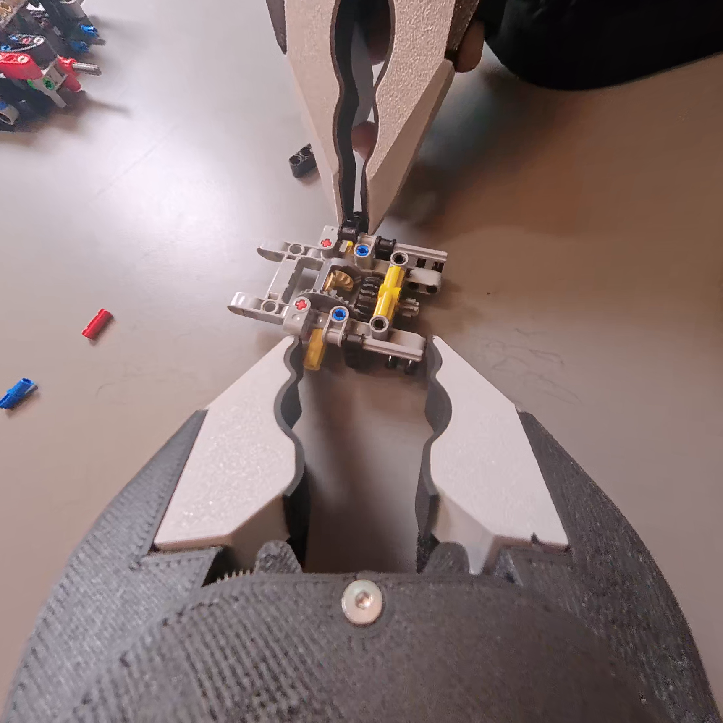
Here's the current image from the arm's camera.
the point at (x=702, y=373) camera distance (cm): 14.5
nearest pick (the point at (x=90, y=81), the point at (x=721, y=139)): point at (x=721, y=139)
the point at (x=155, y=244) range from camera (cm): 18.2
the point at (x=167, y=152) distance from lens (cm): 20.2
